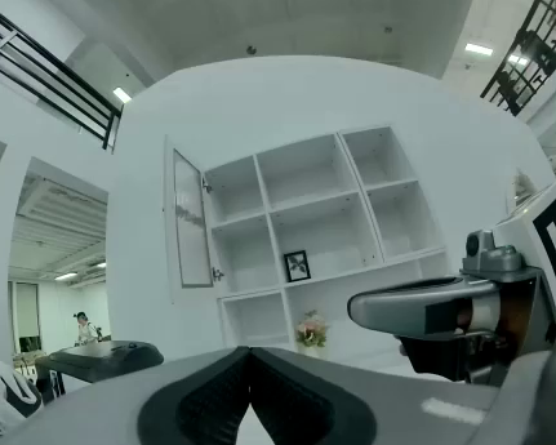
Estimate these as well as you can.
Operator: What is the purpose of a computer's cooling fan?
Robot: A cooling fan moves air through the computer to carry heat away from its components.
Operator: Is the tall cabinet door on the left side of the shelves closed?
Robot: No, the cabinet door is standing open.
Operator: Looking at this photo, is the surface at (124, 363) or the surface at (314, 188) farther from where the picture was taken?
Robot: The surface at (314, 188)
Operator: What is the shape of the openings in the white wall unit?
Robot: Rectangular
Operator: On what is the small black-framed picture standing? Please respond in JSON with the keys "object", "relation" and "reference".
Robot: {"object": "black-framed picture", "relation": "on", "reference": "white shelf"}
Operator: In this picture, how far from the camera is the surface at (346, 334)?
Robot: 84 cm
